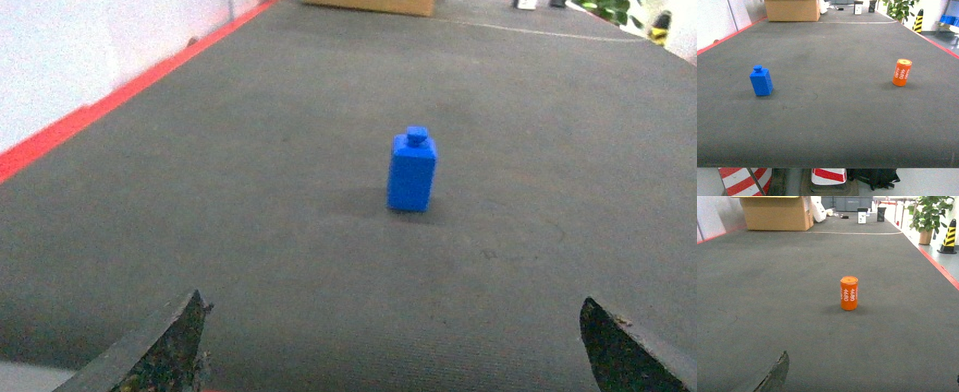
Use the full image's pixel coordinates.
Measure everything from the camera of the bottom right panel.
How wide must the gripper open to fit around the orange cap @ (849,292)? I'd estimate 4.2 centimeters.
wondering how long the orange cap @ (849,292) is My estimate is 9.0 centimeters.
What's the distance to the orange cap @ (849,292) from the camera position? The depth is 52.8 centimeters.
